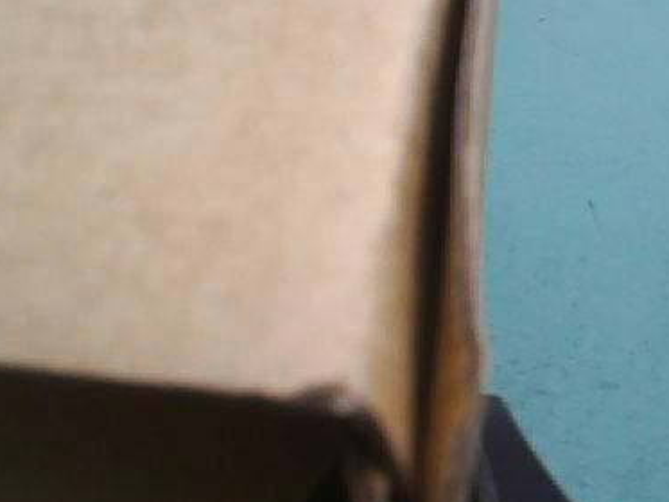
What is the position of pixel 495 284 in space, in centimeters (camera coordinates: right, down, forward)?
(5.2, 1.1, 28.2)

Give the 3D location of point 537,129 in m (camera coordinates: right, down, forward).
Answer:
(0.074, -0.045, 0.319)

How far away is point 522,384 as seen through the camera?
261 millimetres

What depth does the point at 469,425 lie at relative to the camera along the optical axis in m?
0.11

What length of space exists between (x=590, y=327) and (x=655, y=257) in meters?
0.04

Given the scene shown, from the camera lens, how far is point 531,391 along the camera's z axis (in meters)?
0.26

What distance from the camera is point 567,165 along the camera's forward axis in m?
0.31

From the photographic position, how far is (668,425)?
0.25m

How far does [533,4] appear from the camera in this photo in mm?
360

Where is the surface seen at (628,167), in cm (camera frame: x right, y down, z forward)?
(10.5, -3.0, 30.8)

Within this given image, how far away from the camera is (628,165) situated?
0.31 metres

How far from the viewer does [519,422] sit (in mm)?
254

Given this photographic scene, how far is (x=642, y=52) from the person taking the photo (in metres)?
0.34
